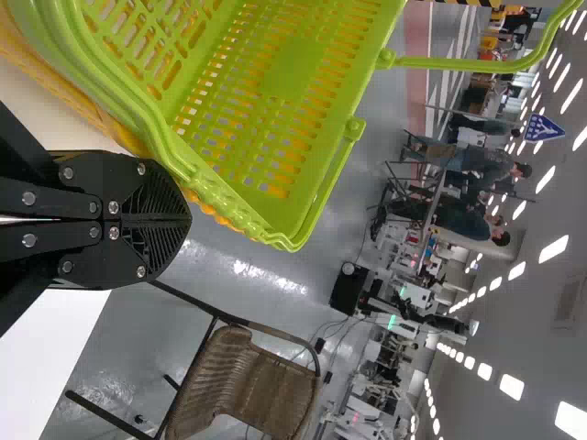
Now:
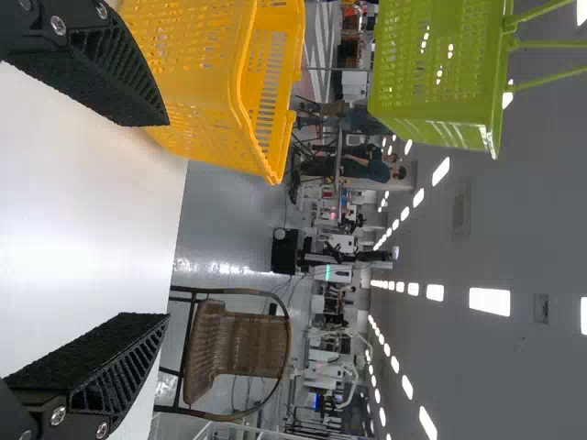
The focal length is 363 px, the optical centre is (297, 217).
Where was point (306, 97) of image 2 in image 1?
[415, 134]
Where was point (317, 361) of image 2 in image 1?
[355, 412]
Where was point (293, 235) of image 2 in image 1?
[361, 274]
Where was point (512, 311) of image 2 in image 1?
out of view
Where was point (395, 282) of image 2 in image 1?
[465, 356]
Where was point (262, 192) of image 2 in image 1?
[341, 220]
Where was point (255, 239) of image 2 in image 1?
[319, 268]
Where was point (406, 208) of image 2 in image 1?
[499, 278]
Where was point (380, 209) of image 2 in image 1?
[467, 270]
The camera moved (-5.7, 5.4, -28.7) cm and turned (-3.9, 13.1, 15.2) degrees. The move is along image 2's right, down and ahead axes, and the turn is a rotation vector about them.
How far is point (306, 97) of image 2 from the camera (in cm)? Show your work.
Match in image 1: (415, 134)
Lens distortion: small
Without the rotation = (415, 134) rotated by (3.9, -13.1, -15.2) degrees = (302, 95)
Parallax in x = 302 − 306 = -4 px, too small to triangulate
Depth ≈ 626.9 cm
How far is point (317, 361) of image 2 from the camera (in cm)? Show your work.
Match in image 1: (355, 412)
Lens distortion: small
Without the rotation = (355, 412) rotated by (3.9, -13.1, -15.2) degrees = (315, 367)
Parallax in y = 367 − 361 = 6 px, too small to triangulate
Depth ≈ 770.0 cm
